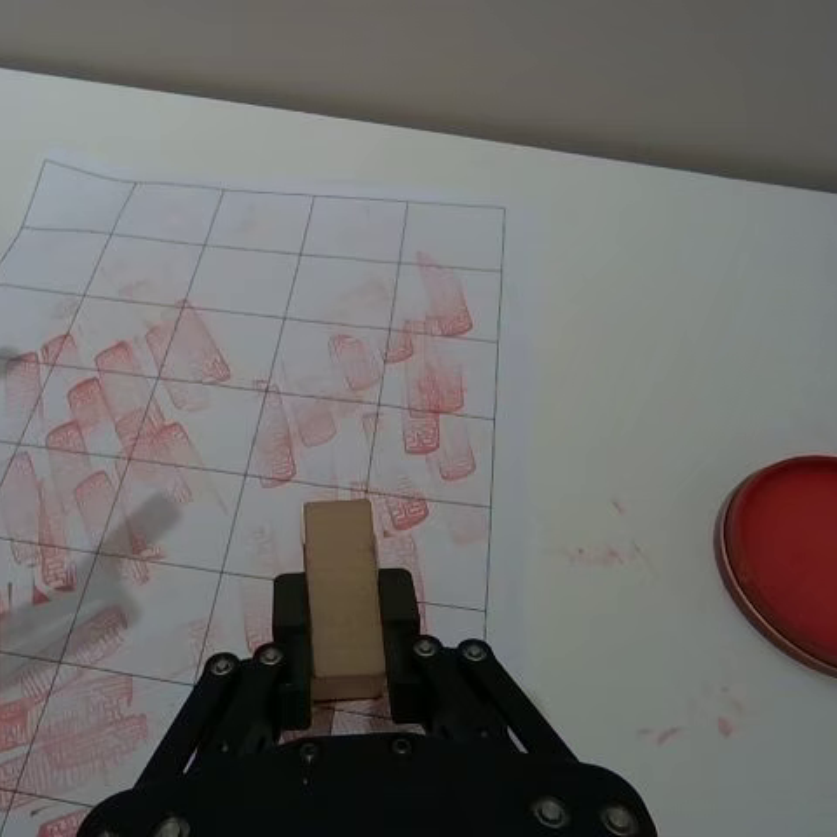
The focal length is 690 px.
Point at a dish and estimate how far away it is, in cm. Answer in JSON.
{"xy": [815, 562], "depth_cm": 20.5}
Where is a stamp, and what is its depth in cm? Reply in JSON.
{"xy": [344, 598], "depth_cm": 16.8}
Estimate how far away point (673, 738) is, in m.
0.185
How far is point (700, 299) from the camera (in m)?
0.260
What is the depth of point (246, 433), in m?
0.236
